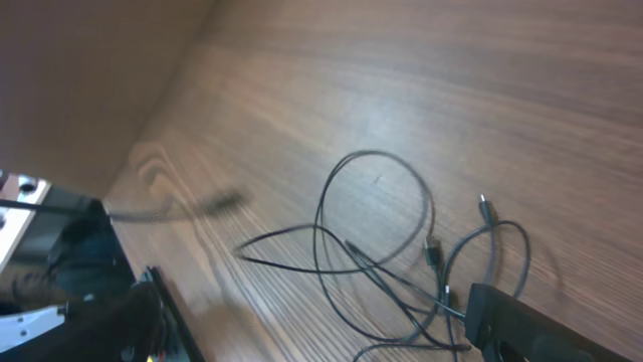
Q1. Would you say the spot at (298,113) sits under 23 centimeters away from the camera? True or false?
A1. False

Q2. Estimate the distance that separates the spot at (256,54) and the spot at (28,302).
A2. 234.0 centimeters

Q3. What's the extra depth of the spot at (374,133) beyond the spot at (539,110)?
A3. 11.0 centimeters

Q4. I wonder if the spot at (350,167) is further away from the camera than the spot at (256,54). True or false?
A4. False

